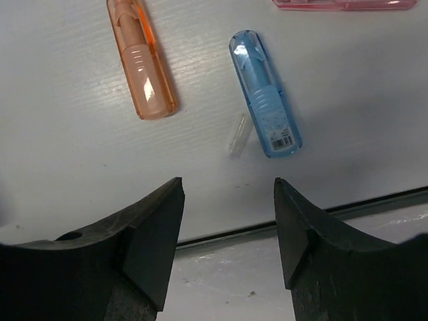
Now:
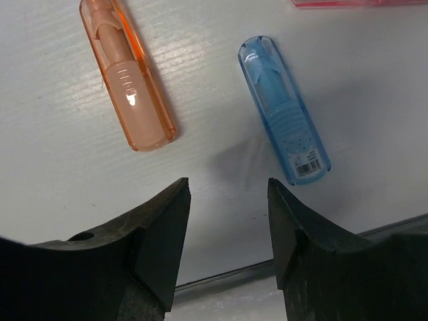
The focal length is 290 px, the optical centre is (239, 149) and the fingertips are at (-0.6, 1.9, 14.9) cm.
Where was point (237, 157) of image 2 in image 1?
[225, 131]
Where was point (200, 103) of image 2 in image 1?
[197, 83]
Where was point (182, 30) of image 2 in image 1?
[186, 23]
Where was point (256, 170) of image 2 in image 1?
[240, 143]
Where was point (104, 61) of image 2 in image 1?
[122, 44]
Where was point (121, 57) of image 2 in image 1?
[135, 41]
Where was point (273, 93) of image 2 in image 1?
[256, 78]
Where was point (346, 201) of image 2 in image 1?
[316, 176]
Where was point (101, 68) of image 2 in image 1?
[119, 50]
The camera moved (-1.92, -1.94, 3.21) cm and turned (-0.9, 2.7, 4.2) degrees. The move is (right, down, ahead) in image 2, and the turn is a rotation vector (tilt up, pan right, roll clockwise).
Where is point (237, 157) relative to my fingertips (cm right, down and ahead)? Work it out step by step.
Match in image 1: (225, 131)
Lens distortion: small
Corrected for the turn = (225, 131) rotated by (0.9, -2.7, -4.2) degrees = (210, 128)
Shift in y = 128 - 157 = -29 px
Pixels from centre = 128 - 149 = -21 px
Depth = (focal length * move down - pixels from centre * move ahead) / shift = (290 * (-1.94) - (-21) * 3.21) / (-29) = (-562.6 - (-67.41)) / (-29) = -495.19 / (-29) = 17.1 cm
Right of the camera = (x - centre x) * depth / focal length = (237 - 239) * 17.1 / 290 = -0.1 cm
Down from the camera = (y - centre y) * depth / focal length = (157 - 149) * 17.1 / 290 = 0.5 cm
From the fingertips = (right, down, depth) - fingertips = (-0.1, 0.5, 17.1) - (-0.6, 1.9, 14.9) = (0.5, -1.4, 2.2) cm
If I closed now, would that point be between the fingertips? no
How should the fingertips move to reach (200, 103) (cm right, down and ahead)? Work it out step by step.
Match in image 1: (197, 83)
Lens distortion: small
Corrected for the turn = (197, 83) rotated by (0.9, -2.7, -4.2) degrees = (178, 81)
Shift in x = 178 - 200 = -22 px
Pixels from centre = 178 - 239 = -61 px
Depth = (focal length * move right - pixels from centre * move ahead) / shift = (290 * (-1.92) - (-61) * 3.21) / (-22) = (-556.8 - (-195.81)) / (-22) = -360.99 / (-22) = 16.4 cm
Right of the camera = (x - centre x) * depth / focal length = (200 - 239) * 16.4 / 290 = -2.2 cm
Down from the camera = (y - centre y) * depth / focal length = (103 - 149) * 16.4 / 290 = -2.6 cm
From the fingertips = (right, down, depth) - fingertips = (-2.2, -2.6, 16.4) - (-0.6, 1.9, 14.9) = (-1.6, -4.5, 1.5) cm
If I closed now, would that point be between the fingertips? no
